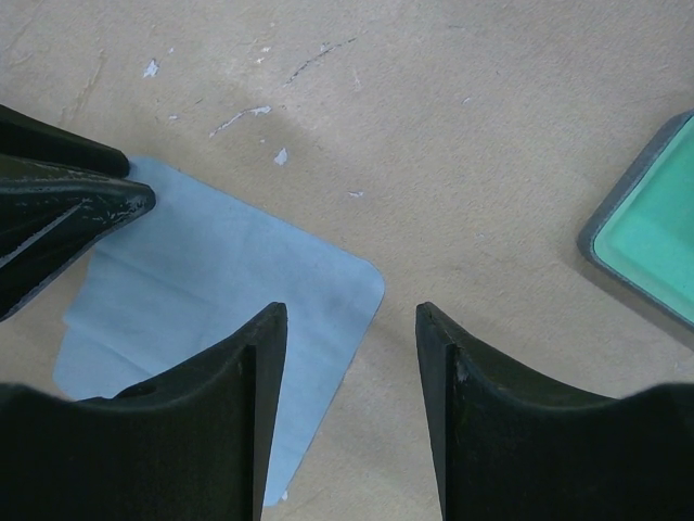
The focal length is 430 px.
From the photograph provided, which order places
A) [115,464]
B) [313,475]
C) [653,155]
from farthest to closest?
[313,475] > [653,155] > [115,464]

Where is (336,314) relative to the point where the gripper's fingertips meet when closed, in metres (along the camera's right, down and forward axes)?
(-0.007, 0.006, 0.045)

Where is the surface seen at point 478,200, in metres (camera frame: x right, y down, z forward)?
(0.052, -0.028, 0.179)

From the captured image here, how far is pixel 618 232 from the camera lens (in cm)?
17.0

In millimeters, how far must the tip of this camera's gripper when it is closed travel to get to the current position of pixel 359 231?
49

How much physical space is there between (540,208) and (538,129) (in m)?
0.03

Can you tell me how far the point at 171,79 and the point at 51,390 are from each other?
171mm

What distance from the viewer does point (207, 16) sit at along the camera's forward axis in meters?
0.18

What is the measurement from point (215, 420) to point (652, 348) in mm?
184

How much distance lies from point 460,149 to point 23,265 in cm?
17.3

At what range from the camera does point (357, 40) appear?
0.18m

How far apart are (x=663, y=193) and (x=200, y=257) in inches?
7.83

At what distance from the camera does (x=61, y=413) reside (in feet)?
0.13

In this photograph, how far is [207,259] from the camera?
0.20 metres

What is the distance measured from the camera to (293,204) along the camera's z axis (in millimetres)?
190

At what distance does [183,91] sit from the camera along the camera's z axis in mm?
189

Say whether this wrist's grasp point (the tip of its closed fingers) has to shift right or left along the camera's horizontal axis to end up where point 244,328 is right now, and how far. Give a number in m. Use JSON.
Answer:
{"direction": "left", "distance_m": 0.030}

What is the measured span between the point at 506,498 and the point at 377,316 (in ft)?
0.41

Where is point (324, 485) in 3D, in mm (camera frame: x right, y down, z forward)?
(-15, 108, 209)

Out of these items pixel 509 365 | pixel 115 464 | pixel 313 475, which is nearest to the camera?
pixel 115 464

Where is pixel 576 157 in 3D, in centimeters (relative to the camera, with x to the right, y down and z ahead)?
(9.0, -4.4, 17.2)

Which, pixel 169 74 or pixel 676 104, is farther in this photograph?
pixel 169 74

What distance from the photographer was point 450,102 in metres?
0.17

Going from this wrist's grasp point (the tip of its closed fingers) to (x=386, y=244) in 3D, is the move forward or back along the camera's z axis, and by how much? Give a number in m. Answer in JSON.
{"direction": "forward", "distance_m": 0.038}

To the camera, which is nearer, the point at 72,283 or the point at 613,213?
the point at 613,213

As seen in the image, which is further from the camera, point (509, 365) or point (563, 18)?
point (563, 18)

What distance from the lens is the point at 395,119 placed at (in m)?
0.18
